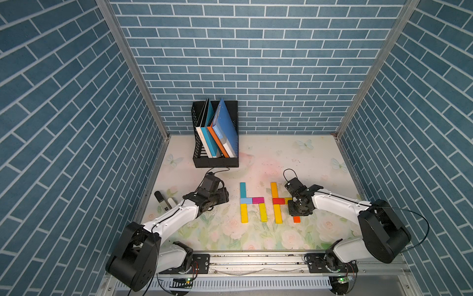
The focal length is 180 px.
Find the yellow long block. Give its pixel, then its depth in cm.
(244, 210), 89.8 cm
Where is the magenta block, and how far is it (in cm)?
(255, 200), 92.0 cm
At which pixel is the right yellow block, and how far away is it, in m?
(277, 212), 0.895 m
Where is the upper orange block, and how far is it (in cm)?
(274, 188), 98.0 cm
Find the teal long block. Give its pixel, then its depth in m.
(243, 188), 0.981 m
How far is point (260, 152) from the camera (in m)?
1.145
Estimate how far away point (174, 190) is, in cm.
97.5
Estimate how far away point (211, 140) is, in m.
0.907
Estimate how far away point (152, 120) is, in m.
1.108
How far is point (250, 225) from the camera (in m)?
0.859
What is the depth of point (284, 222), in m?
0.868
